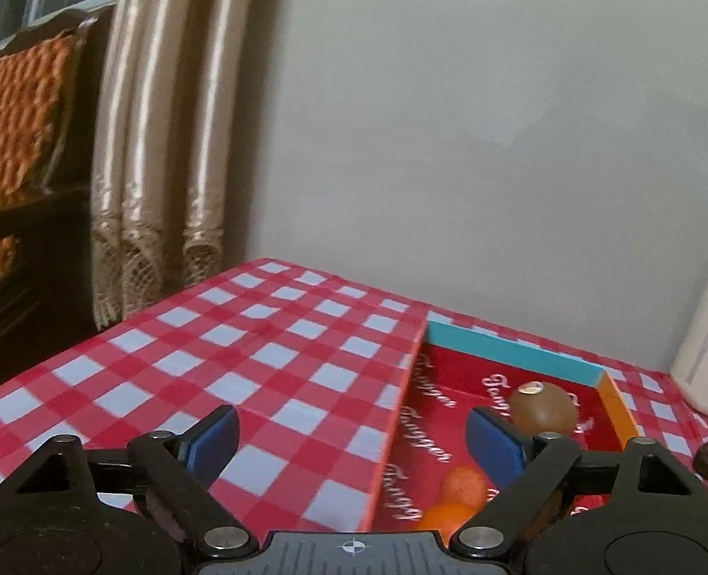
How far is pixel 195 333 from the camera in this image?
0.361m

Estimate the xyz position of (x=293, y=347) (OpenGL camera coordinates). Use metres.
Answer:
(-0.053, -0.051, -0.371)

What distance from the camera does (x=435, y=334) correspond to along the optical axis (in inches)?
13.35

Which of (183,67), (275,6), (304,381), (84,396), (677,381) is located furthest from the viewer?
(275,6)

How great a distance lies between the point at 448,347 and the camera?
0.339 m

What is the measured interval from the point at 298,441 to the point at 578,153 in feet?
1.463

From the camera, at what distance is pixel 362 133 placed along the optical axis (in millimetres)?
545

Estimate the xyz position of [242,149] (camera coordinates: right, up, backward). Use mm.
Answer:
(-165, 206, -611)

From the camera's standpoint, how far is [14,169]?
1.785ft

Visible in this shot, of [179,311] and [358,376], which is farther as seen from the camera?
[179,311]

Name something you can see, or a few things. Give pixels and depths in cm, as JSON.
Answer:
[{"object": "brown kiwi", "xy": [541, 408], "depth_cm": 27.8}, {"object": "red box", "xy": [517, 357], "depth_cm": 32.9}]

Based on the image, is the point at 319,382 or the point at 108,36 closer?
the point at 319,382

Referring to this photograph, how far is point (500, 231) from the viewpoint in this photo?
51.6 centimetres

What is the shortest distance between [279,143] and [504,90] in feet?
1.027

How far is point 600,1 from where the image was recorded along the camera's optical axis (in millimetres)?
389

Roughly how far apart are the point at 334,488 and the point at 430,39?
509 millimetres

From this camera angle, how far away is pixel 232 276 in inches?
19.58

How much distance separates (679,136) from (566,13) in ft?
0.670
